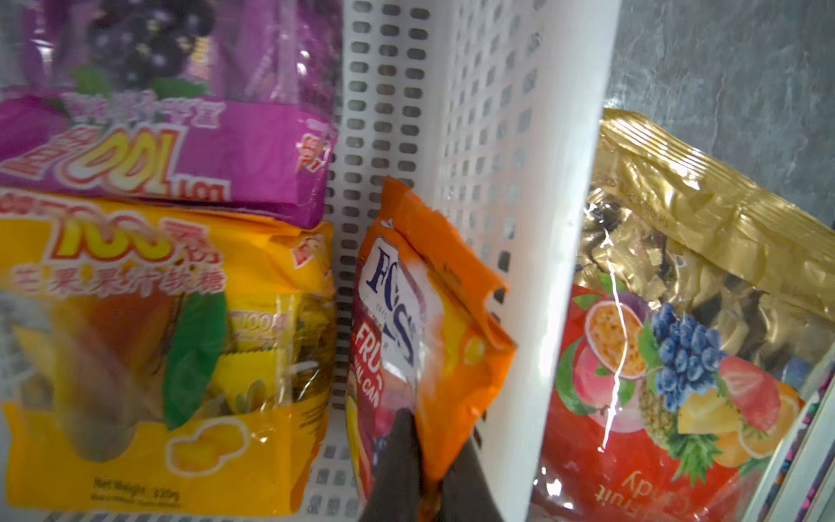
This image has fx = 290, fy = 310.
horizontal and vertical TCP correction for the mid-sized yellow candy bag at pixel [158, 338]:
left: 4 in / up: 0 in
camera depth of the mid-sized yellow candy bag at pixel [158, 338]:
5 in
